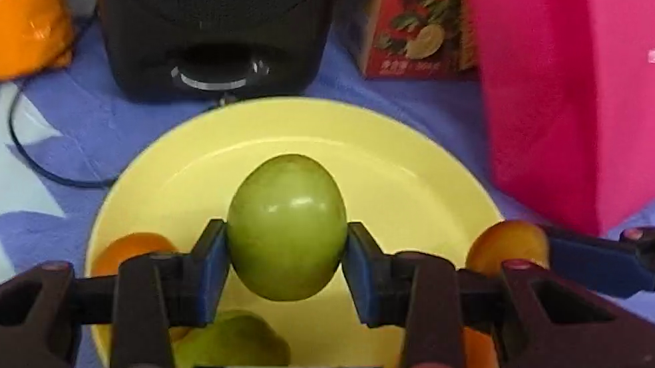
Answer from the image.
Moving the yellow plate at column 409, row 190 over to the round green fruit at column 287, row 220 requires a horizontal shift in the frame to the left.
For the round green fruit at column 287, row 220 versus the red carton at column 401, row 4 in the camera frame, the vertical direction is down.
The answer for where the red carton at column 401, row 4 is vertically in the image relative to the yellow plate at column 409, row 190 is up.
Pushing the yellow plate at column 409, row 190 to the round green fruit at column 287, row 220 moves it, in depth from the camera, closer
